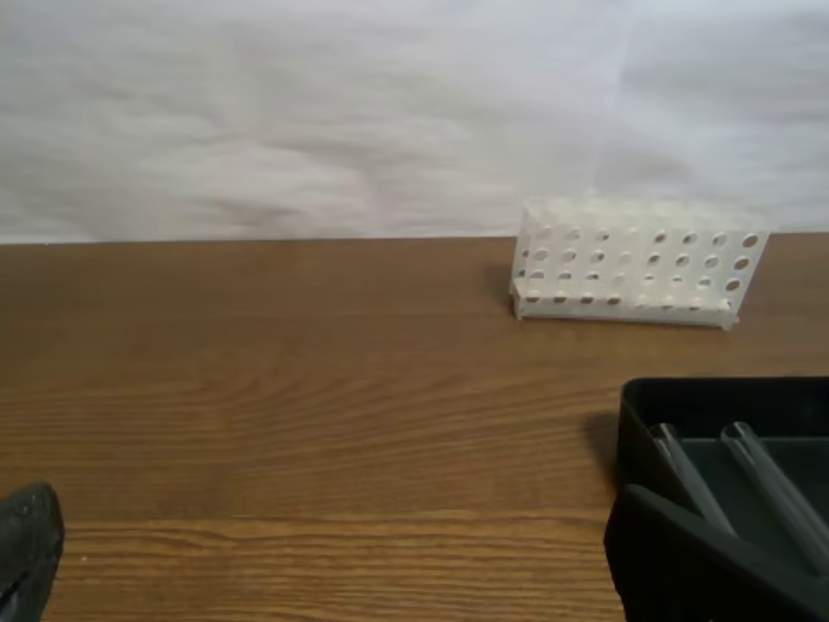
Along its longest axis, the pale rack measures 0.190 metres.
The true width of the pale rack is 0.098 metres.
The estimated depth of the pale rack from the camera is 0.452 metres.
